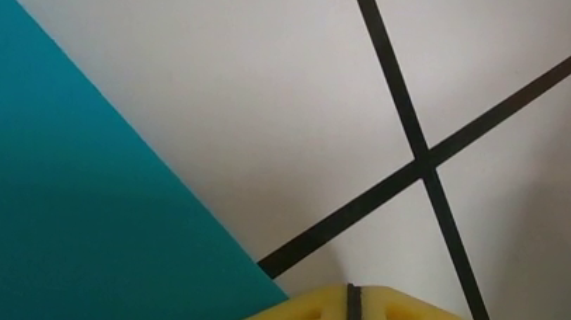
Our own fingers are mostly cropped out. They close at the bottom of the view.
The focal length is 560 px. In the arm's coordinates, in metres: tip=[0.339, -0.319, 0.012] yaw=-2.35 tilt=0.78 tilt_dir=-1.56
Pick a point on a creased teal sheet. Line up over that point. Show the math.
Creased teal sheet: pixel (62, 261)
Spot straight below the gripper: (342, 307)
Gap right in the picture ≈ -0.046 m
Gap up in the picture ≈ 0.014 m
Picture right, in the arm's axes = (cos(yaw), sin(yaw)) = (cos(-2.35), sin(-2.35)) = (-0.703, -0.711)
Picture up, in the arm's axes = (-sin(yaw), cos(yaw)) = (0.711, -0.703)
Move = gap right × picture right + gap up × picture up = -0.046 × (-0.703, -0.711) + 0.014 × (0.711, -0.703) = (0.042, 0.023) m
Goal = tip + move = (0.339, -0.319) + (0.042, 0.023) = (0.381, -0.296) m
Length of the move = √(0.042² + 0.023²) = 0.048 m
Lined up to begin with (within 0.02 m)? 0.048 ≥ 0.02, so no
